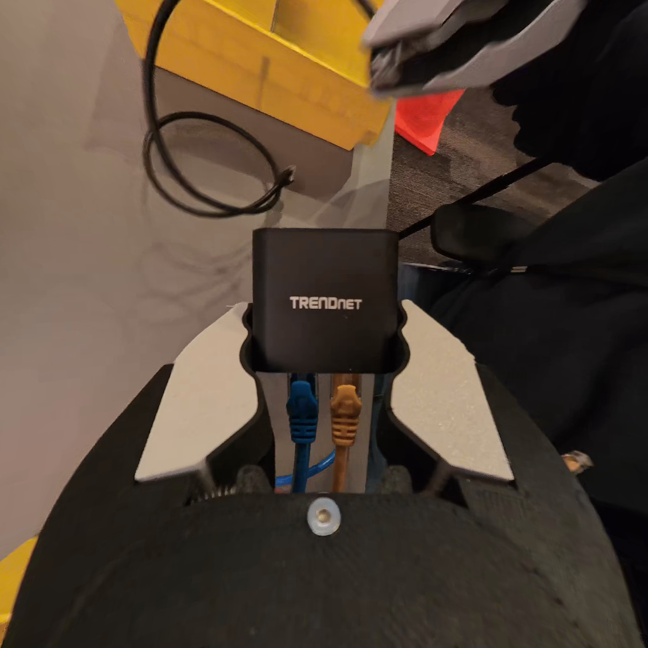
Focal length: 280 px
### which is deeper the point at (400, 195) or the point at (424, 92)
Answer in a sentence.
The point at (400, 195) is further.

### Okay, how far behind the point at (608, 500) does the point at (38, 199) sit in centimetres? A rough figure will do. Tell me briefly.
4 centimeters behind.

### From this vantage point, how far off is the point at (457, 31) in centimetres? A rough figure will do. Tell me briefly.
12 centimeters from the camera.

